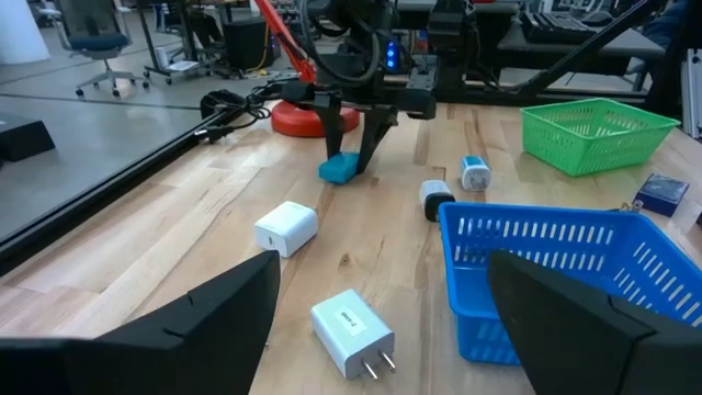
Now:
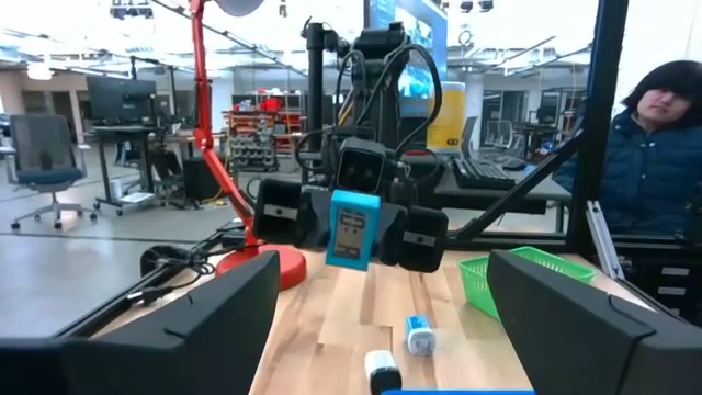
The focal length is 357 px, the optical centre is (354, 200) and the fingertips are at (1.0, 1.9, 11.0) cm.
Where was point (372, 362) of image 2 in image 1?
[427, 189]
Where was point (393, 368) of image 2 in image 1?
[447, 193]
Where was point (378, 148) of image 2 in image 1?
out of view
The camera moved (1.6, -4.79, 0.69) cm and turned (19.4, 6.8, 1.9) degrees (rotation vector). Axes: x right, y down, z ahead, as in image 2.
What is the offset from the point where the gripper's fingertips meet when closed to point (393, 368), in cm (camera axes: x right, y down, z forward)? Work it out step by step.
Match in image 1: (447, 193)
Lens distortion: small
With the camera's turn undone = (447, 193) rotated by (-19.4, -6.8, -1.9) degrees = (408, 314)
Disparity in y = 314 - 368 = -54 px
Pixels from centre = 314 - 200 = 114 px
Depth = (focal length · move down - pixels from centre · move ahead) / disparity = (357 · (-4.79) - 114 · 0.69) / (-54) = (-1710.03 - 78.66) / (-54) = -1788.69 / (-54) = 33.1 cm
Right of the camera = (x - centre x) · depth / focal length = (393 - 354) · 33.1 / 357 = 3.6 cm
Down from the camera = (y - centre y) · depth / focal length = (368 - 200) · 33.1 / 357 = 15.6 cm
From the fingertips = (right, down, depth) - fingertips = (3.6, 15.6, 33.1) - (1.0, 1.9, 11.0) = (2.6, 13.7, 22.1) cm
Would the fingertips close on that exact spot? no
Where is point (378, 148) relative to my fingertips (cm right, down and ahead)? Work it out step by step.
Match in image 1: out of view, so can't triangulate
Depth ≈ 35.6 cm
Right of the camera = (x - centre x) · depth / focal length = (378 - 354) · 35.6 / 357 = 2.4 cm
Down from the camera = (y - centre y) · depth / focal length = (148 - 200) · 35.6 / 357 = -5.2 cm
From the fingertips = (right, down, depth) - fingertips = (2.4, -5.2, 35.6) - (1.0, 1.9, 11.0) = (1.4, -7.1, 24.6) cm
Would the fingertips close on that exact spot? no
